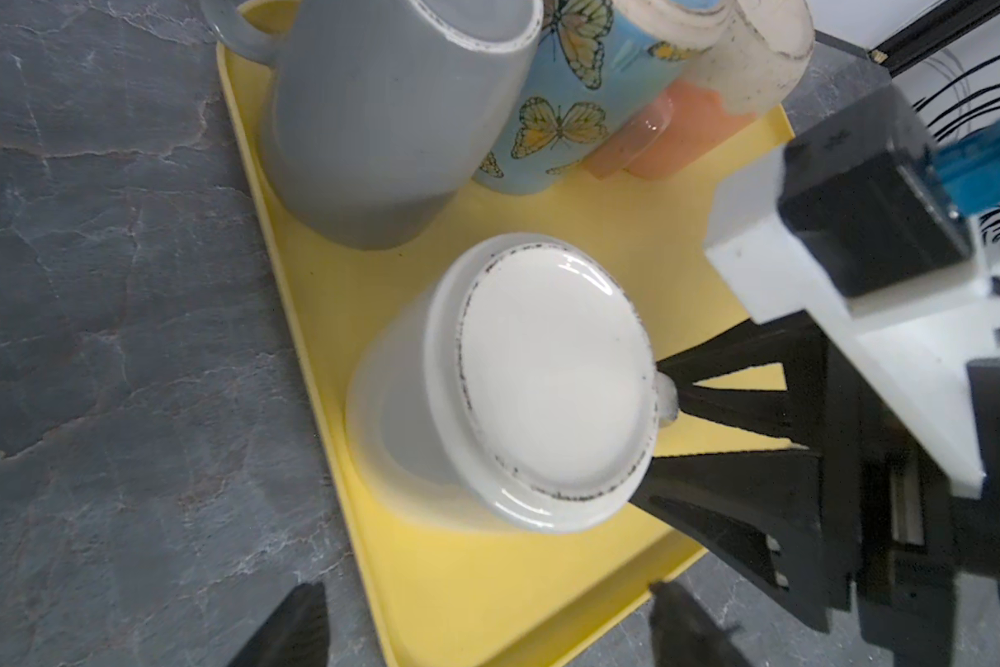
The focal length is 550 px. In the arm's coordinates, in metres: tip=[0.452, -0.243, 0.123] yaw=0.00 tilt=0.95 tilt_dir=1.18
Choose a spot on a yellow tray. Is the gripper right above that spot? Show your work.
Yellow tray: at (477, 610)
Going straight down, the gripper lands at: (323, 573)
Offset right in the picture: about 0.057 m
Offset up in the picture: about -0.013 m
Picture right, in the arm's axes = (cos(yaw), sin(yaw)) = (cos(0.00), sin(0.00)) = (1.000, 0.000)
Picture up, in the arm's axes = (-sin(yaw), cos(yaw)) = (0.000, 1.000)
Move = offset right * picture right + offset up * picture up = 0.057 * (1.000, 0.000) + (-0.013) * (0.000, 1.000) = (0.057, -0.013) m
Target = tip + move = (0.452, -0.243) + (0.057, -0.013) = (0.509, -0.256) m
Distance to move = sqrt(0.057^2 + (-0.013)^2) = 0.058 m
Lined up (within 0.02 m)? 0.058 >= 0.02, so no
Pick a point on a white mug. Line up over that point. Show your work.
White mug: at (549, 379)
Going straight down, the gripper lands at: (323, 573)
Offset right in the picture: about 0.031 m
Offset up in the picture: about 0.046 m
Picture right, in the arm's axes = (cos(yaw), sin(yaw)) = (cos(0.00), sin(0.00)) = (1.000, 0.000)
Picture up, in the arm's axes = (-sin(yaw), cos(yaw)) = (0.000, 1.000)
Move = offset right * picture right + offset up * picture up = 0.031 * (1.000, 0.000) + 0.046 * (0.000, 1.000) = (0.031, 0.046) m
Target = tip + move = (0.452, -0.243) + (0.031, 0.046) = (0.483, -0.197) m
Distance to move = sqrt(0.031^2 + 0.046^2) = 0.055 m
Lined up to begin with (within 0.02 m)? 0.055 >= 0.02, so no
